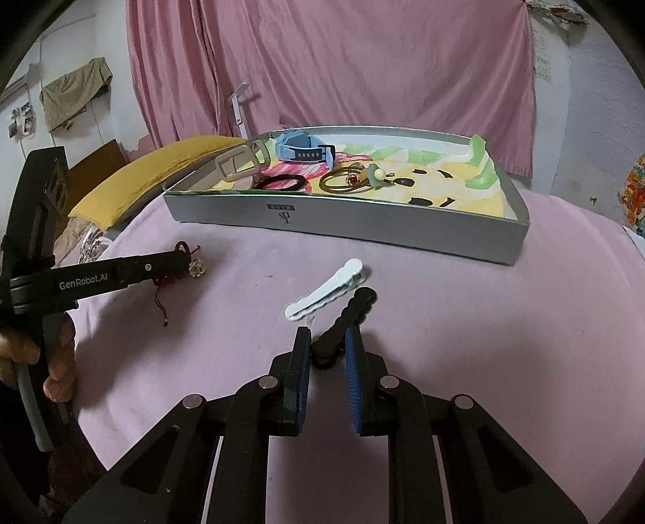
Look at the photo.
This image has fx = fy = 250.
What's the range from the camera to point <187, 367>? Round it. around 12 centimetres
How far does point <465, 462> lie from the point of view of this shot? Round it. around 4 centimetres
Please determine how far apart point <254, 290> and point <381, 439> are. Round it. around 12 centimetres
